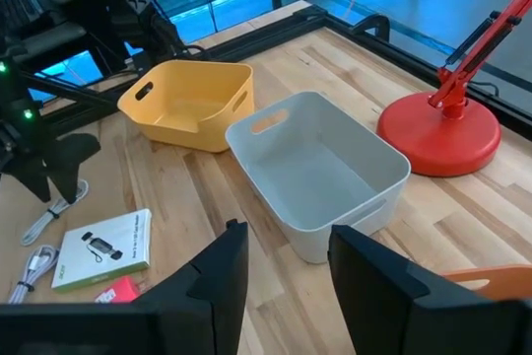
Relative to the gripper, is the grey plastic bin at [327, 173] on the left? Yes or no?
No
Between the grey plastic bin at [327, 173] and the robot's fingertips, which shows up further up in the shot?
The grey plastic bin at [327, 173]
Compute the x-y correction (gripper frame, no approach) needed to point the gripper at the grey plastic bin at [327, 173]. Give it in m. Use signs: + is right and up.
(0.077, -0.088)
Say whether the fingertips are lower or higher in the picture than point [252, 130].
Lower
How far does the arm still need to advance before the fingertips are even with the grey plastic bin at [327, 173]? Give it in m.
0.309
